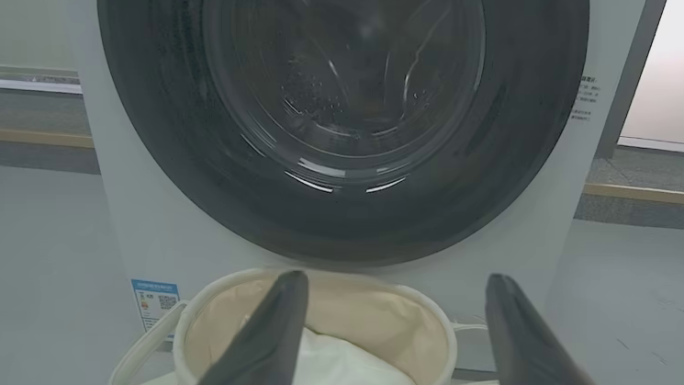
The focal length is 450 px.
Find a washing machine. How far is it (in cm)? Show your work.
Pixel: (351, 69)
Edge pixels: (89, 121), (603, 121)
Span in the image = 603 - 89 = 514 px
Real span ≈ 60.0 cm
Distance = focal length * real span / span in the image = 450 * 60.0 / 514 = 52.5 cm
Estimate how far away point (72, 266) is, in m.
0.923
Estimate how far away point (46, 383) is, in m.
0.673
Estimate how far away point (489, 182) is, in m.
0.519
